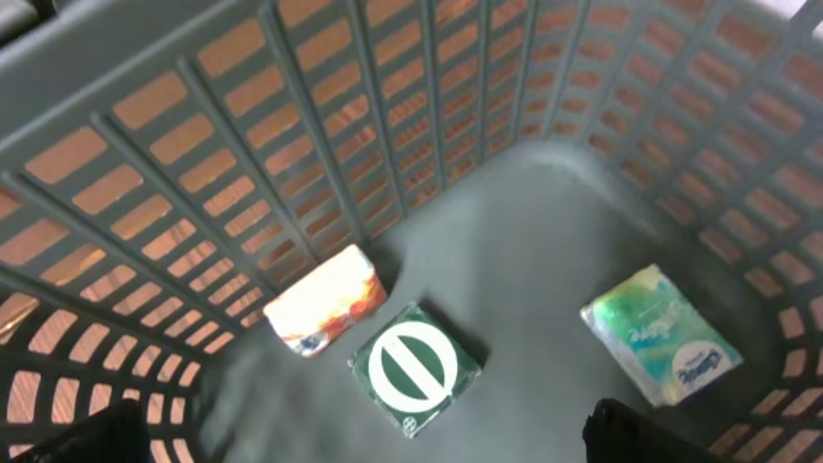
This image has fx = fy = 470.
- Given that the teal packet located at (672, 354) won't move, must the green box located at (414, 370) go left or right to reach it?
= right
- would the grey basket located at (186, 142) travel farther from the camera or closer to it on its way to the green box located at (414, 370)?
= farther
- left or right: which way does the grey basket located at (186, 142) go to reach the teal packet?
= right
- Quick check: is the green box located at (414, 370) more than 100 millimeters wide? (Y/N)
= N.
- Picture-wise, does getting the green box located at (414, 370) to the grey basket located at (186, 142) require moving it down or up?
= up
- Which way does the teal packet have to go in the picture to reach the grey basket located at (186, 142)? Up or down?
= up
